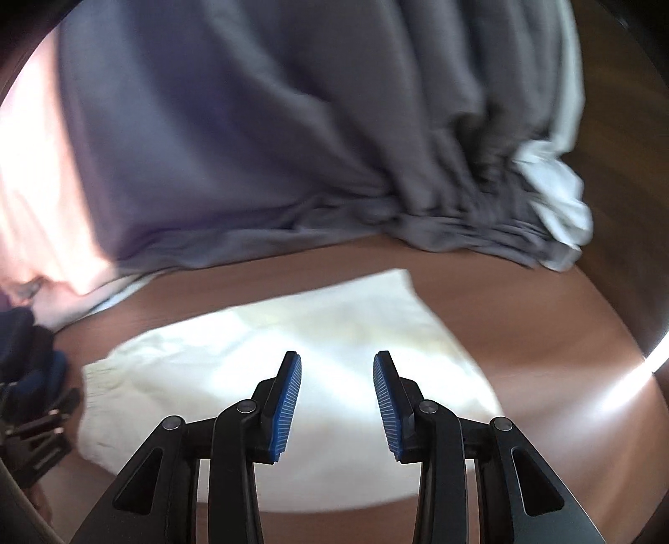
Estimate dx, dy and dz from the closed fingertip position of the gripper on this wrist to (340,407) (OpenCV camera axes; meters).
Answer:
(0.001, 0.057, 0.057)

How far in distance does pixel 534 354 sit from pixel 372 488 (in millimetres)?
205

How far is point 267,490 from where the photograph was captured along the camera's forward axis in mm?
142

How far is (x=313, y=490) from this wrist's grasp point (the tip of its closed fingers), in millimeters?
112

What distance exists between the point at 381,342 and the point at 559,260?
304mm

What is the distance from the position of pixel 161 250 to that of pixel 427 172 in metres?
0.422

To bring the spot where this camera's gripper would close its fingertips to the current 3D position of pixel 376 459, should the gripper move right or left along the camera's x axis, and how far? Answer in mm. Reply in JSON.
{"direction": "right", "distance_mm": 27}

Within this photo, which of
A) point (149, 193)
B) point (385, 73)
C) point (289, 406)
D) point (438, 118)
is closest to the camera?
point (289, 406)

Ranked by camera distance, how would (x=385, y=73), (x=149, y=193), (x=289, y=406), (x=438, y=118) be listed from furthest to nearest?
(x=149, y=193)
(x=438, y=118)
(x=385, y=73)
(x=289, y=406)

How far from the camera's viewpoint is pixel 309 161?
1.017 ft

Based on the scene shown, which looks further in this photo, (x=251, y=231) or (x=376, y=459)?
(x=251, y=231)

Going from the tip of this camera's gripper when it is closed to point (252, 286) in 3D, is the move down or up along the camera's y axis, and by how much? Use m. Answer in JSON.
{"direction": "up", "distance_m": 0.037}

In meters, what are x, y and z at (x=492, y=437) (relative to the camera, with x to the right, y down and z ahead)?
(0.050, 0.048, 0.062)

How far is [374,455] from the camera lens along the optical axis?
15.9cm

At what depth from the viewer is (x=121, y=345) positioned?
27.0cm

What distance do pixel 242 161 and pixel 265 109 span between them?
3.84 inches

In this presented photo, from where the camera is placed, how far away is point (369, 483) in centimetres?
14.6

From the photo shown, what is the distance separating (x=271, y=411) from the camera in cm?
7.6

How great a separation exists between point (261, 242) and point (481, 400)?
13.05 inches

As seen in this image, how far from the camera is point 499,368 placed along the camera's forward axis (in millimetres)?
205

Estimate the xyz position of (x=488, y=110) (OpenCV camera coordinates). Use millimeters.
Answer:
(155, -183, 188)

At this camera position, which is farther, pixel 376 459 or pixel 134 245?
pixel 134 245

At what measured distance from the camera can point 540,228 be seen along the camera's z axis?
28.1 centimetres

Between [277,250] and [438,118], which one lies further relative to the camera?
[277,250]

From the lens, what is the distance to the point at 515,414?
0.169 meters

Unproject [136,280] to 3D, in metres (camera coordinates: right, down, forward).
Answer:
(-0.370, -0.013, 0.373)

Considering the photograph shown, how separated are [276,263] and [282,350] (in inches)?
6.31
